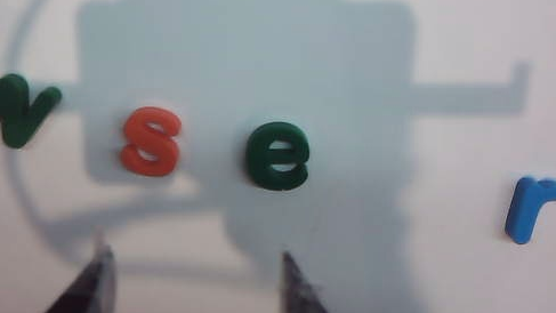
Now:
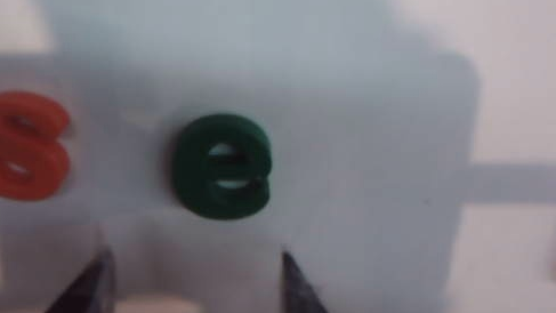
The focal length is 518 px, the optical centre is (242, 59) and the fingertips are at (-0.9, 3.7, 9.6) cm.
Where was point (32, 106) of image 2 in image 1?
[160, 116]
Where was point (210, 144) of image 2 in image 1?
[269, 141]
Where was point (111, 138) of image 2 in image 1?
[205, 137]
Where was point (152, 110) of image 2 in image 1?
[229, 119]
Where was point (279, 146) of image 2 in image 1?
[313, 143]
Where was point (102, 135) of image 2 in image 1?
[200, 135]
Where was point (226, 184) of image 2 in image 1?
[279, 168]
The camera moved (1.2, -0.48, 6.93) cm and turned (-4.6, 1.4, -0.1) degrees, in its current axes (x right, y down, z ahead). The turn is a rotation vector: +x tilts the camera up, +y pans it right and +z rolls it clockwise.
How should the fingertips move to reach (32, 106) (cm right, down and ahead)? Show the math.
In image 1: (160, 116)
Lens distortion: small
With the camera's turn undone = (160, 116) rotated by (4.6, -1.4, 0.1) degrees = (147, 74)
Parallax in x = 147 − 32 = 115 px
Pixels from centre = 147 − 242 = -95 px
Depth = (focal length × move right − pixels from centre × move ahead) ÷ parallax = (518 × 1.2 − (-95) × 6.93) ÷ 115 = (621.6 − (-658.35)) ÷ 115 = 1279.95 ÷ 115 = 11.1 cm
Right of the camera = (x − centre x) × depth ÷ focal length = (32 − 242) × 11.1 ÷ 518 = -4.5 cm
Down from the camera = (y − centre y) × depth ÷ focal length = (106 − 59) × 11.1 ÷ 518 = 1.0 cm
From the fingertips = (right, down, depth) − fingertips = (-4.5, 1.0, 11.1) − (-0.9, 3.7, 9.6) = (-3.6, -2.7, 1.5) cm
Between the fingers? no
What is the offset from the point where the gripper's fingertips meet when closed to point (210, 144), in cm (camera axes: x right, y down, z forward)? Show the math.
In image 1: (269, 141)
Lens distortion: small
With the camera's turn undone = (269, 141) rotated by (4.6, -1.4, 0.1) degrees = (256, 99)
Parallax in x = 256 − 210 = 46 px
Pixels from centre = 256 − 242 = 14 px
Depth = (focal length × move right − pixels from centre × move ahead) ÷ parallax = (518 × 1.2 − 14 × 6.93) ÷ 46 = (621.6 − 97.02) ÷ 46 = 524.58 ÷ 46 = 11.4 cm
Right of the camera = (x − centre x) × depth ÷ focal length = (210 − 242) × 11.4 ÷ 518 = -0.7 cm
Down from the camera = (y − centre y) × depth ÷ focal length = (144 − 59) × 11.4 ÷ 518 = 1.9 cm
From the fingertips = (right, down, depth) − fingertips = (-0.7, 1.9, 11.4) − (-0.9, 3.7, 9.6) = (0.2, -1.8, 1.8) cm
Between the fingers? no
